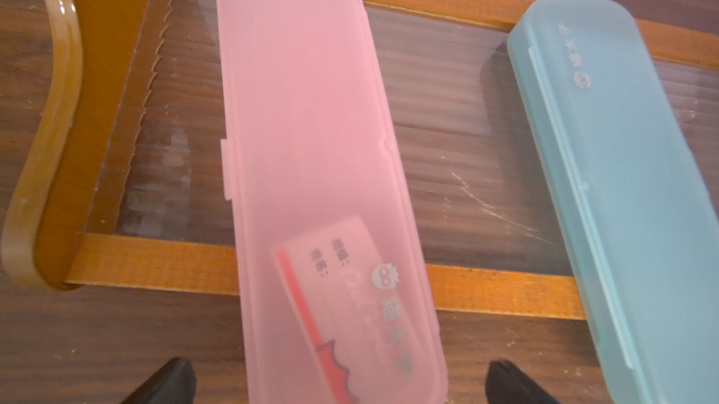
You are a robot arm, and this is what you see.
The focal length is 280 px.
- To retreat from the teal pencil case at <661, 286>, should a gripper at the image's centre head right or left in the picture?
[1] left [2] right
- [1] left
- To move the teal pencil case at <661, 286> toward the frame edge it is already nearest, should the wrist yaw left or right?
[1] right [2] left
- [2] left
